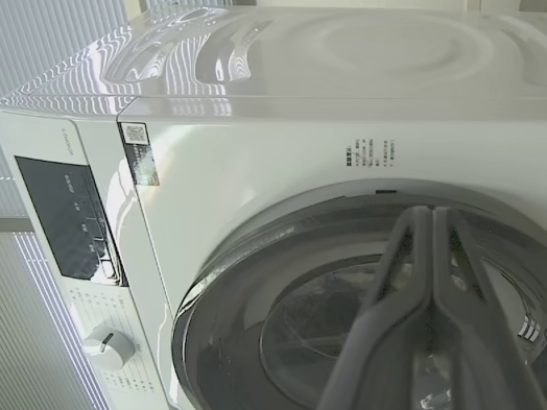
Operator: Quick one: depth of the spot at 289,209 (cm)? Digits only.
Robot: 48
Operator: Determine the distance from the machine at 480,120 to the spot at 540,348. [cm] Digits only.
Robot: 28
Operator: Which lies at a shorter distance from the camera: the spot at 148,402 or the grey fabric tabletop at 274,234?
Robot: no grey fabric tabletop in view
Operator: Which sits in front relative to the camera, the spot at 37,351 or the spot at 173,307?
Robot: spot at 173,307
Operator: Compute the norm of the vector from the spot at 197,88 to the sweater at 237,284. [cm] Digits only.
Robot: not in view
